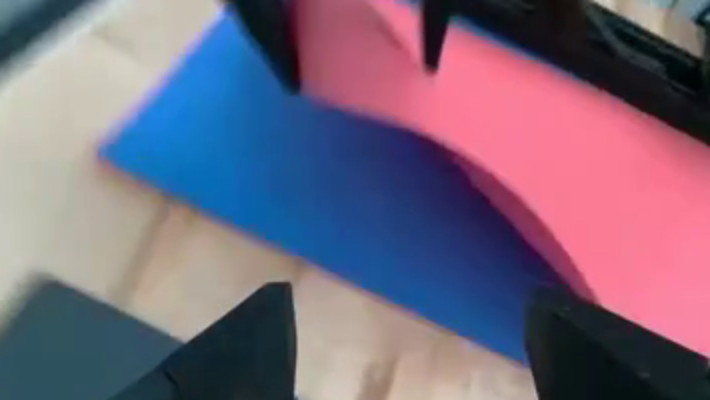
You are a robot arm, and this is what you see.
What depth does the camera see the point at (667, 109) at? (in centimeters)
The camera is 41 cm from the point at (667, 109).

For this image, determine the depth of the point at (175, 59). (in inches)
Around 11 in.

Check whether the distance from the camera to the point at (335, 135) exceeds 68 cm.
no

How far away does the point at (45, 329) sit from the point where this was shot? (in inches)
It's roughly 8 in from the lens.

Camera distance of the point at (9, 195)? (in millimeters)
Approximately 220 mm.

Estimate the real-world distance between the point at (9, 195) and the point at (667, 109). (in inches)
Just about 15 in.

